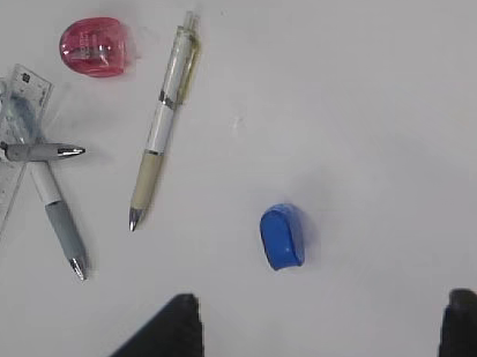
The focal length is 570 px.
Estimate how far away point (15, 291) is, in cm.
40.1
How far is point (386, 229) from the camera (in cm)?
36.1
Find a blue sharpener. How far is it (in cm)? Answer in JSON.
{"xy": [282, 237], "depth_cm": 33.6}
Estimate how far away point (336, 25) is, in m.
0.36
